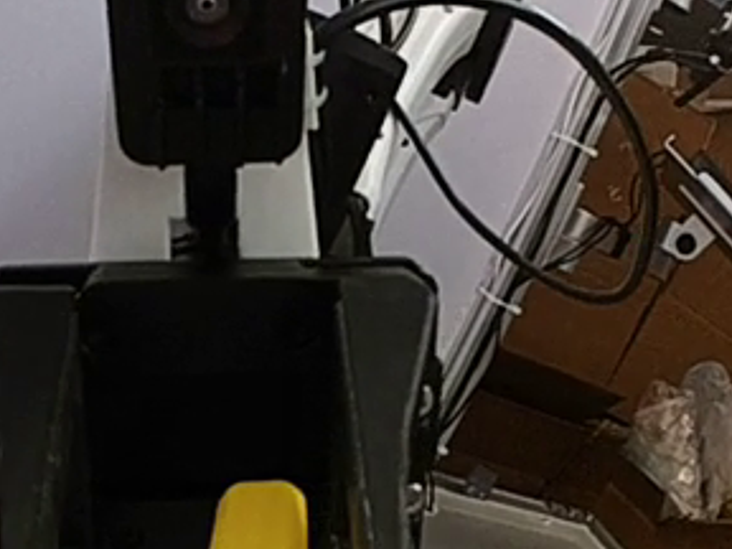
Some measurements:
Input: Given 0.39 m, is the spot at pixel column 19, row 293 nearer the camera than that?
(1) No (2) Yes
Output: 2
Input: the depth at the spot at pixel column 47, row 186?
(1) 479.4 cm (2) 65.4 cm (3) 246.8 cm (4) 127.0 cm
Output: 2
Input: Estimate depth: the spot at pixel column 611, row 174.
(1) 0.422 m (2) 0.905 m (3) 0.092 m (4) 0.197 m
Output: 2
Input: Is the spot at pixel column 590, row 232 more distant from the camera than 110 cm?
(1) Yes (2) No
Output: 2
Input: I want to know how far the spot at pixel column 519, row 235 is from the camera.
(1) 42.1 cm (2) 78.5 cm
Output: 2
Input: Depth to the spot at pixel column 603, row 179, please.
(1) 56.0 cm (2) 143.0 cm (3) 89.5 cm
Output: 3
